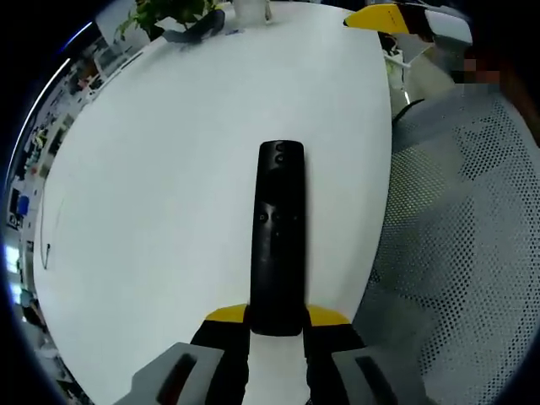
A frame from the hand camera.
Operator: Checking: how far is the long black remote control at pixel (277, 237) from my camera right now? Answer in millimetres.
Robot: 116 millimetres
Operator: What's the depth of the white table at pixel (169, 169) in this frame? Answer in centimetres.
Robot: 15.9 centimetres
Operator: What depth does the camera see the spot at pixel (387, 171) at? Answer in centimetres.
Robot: 15.0 centimetres
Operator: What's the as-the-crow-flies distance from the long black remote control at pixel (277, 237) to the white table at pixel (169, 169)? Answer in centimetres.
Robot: 14.0 centimetres
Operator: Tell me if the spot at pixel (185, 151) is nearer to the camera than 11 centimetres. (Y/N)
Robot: N
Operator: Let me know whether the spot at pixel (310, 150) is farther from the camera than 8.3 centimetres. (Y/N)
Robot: Y
